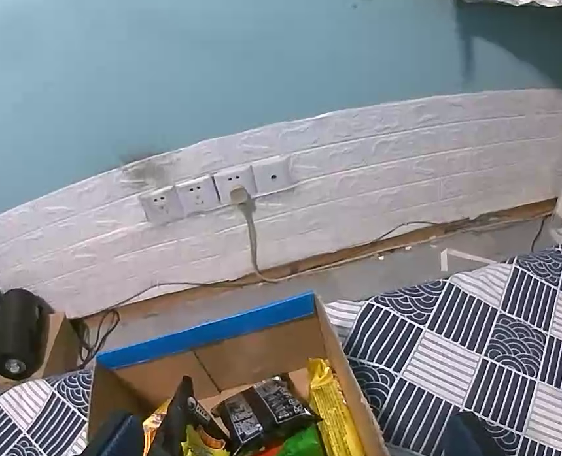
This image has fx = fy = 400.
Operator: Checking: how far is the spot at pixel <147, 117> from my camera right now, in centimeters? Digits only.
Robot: 76.2
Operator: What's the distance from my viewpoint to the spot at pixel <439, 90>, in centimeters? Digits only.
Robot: 83.0
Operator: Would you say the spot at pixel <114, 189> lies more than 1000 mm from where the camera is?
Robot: No
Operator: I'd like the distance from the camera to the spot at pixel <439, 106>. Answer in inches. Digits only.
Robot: 33.6
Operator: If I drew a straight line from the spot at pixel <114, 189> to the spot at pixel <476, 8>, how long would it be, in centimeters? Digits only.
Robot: 88.7
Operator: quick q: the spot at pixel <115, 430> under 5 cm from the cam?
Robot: No
